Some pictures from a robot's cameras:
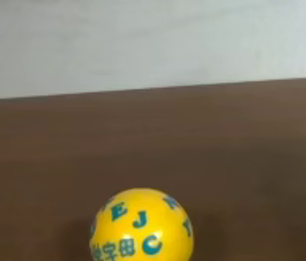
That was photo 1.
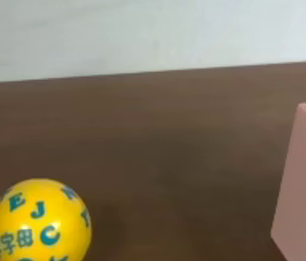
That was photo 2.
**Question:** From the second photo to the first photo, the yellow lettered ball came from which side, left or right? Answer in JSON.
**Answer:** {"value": "left"}

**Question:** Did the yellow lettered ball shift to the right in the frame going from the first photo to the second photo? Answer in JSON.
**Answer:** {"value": "no"}

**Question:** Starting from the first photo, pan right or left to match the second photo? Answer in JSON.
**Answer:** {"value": "right"}

